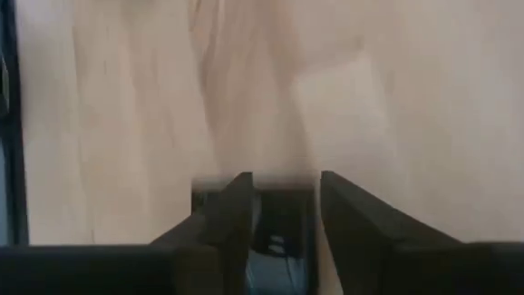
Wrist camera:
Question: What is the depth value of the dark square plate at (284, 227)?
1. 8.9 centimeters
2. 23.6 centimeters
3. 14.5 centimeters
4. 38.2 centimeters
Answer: 3

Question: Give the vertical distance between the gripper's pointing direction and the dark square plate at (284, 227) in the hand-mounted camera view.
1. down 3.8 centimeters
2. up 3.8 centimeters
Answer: 1

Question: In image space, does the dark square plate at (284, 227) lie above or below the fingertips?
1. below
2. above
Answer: 1

